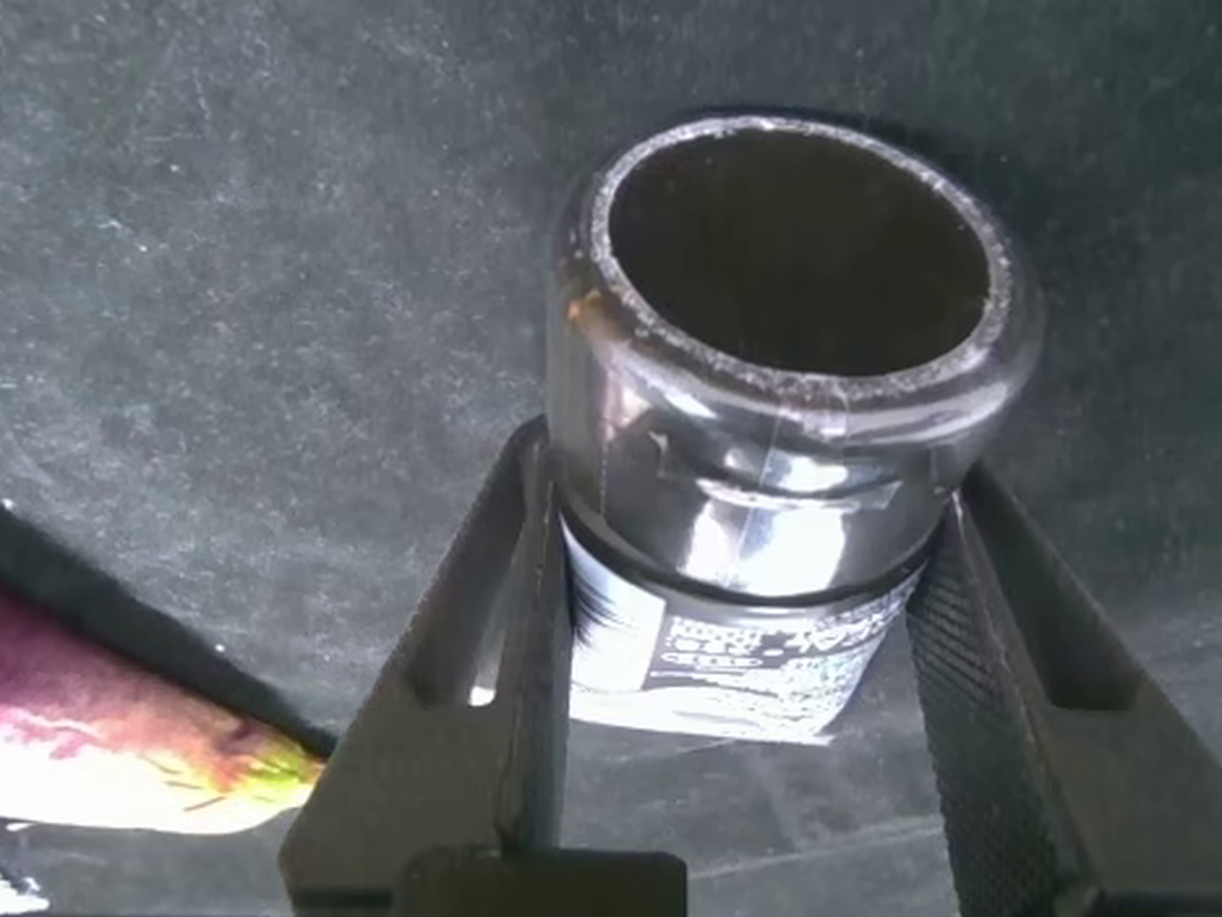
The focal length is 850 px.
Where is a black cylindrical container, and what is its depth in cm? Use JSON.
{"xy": [795, 322], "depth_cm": 7.7}
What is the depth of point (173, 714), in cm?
17.2
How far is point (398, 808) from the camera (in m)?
0.067
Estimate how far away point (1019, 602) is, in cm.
8.9
